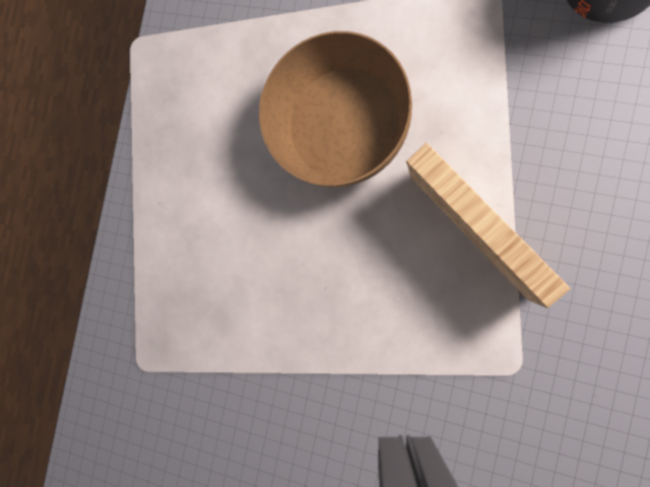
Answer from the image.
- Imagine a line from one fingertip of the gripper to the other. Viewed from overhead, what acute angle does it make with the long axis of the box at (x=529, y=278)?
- 48°
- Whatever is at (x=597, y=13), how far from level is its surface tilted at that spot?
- 90°
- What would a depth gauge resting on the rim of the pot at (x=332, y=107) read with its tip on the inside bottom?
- 45 mm
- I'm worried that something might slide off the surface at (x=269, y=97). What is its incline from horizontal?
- 85°
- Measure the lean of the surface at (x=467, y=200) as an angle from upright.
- 90°
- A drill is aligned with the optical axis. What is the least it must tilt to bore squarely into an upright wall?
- 77°
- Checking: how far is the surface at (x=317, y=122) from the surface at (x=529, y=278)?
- 223 mm
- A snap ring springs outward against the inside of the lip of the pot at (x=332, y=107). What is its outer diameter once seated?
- 120 mm
